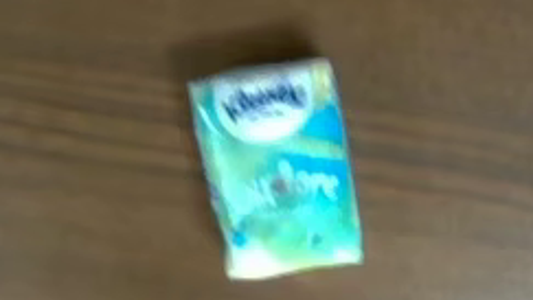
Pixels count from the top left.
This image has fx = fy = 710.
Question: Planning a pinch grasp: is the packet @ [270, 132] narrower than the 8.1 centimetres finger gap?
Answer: yep

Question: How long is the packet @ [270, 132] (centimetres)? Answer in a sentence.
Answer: It's about 7.4 centimetres long.

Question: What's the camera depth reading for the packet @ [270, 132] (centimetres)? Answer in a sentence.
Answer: I'd estimate 25.6 centimetres.

